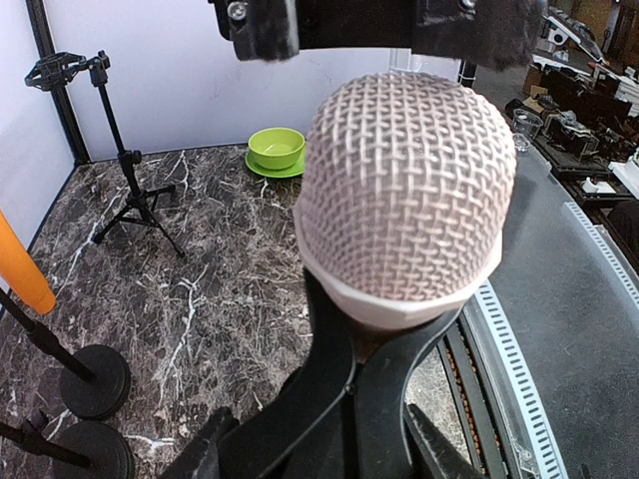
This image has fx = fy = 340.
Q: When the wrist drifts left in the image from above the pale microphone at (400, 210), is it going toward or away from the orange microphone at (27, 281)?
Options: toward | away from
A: toward
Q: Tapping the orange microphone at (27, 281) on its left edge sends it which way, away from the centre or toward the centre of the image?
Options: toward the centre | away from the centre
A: toward the centre
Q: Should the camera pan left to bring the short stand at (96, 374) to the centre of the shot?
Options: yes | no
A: yes
